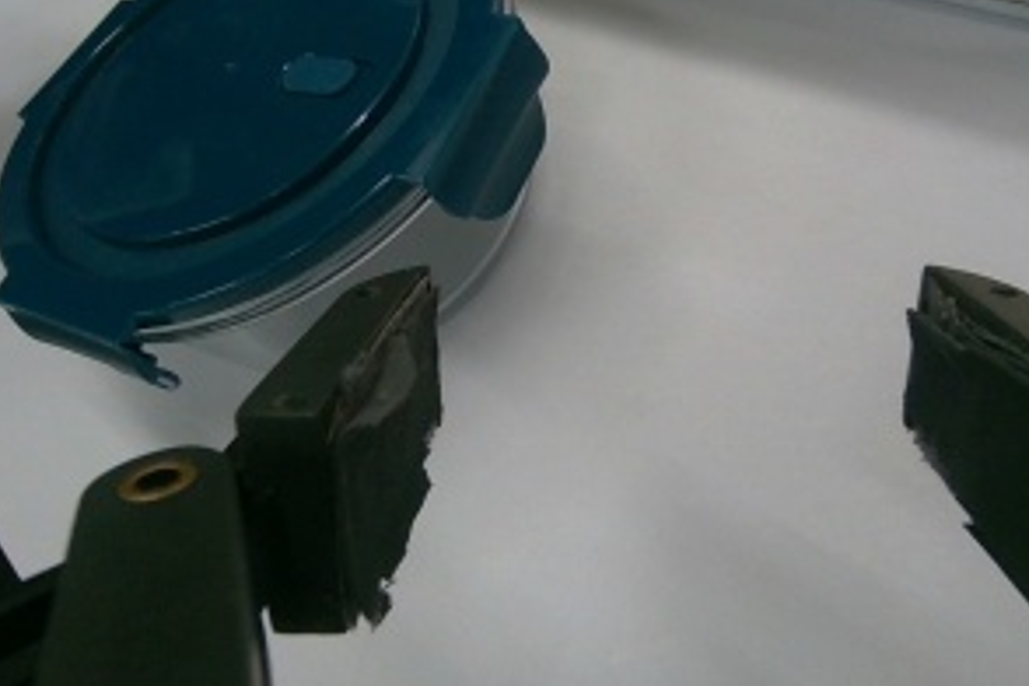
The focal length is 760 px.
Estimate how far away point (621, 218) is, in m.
0.226
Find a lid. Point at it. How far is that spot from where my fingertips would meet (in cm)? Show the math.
Where the fingertips would meet: pixel (671, 320), depth ≈ 11.2 cm
Lid: pixel (288, 96), depth ≈ 18.6 cm
Ahead = object depth - fingertip depth = 18.6 - 11.2 = 7.4 cm
Right of the fingertips ≈ -8.8 cm
Down from the fingertips ≈ -5.0 cm
Straight-line distance = sqrt(ahead^2 + right^2 + down^2) = sqrt(7.4^2 + (-8.8)^2 + (-5.0)^2) = 12.5 cm
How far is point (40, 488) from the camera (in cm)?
23.4
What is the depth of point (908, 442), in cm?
17.1
